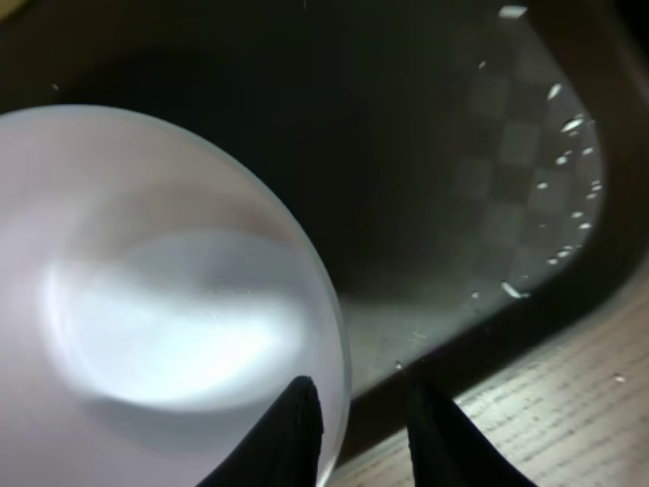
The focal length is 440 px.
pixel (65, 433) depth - 14 cm
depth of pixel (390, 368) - 15 cm
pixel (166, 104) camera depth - 14 cm
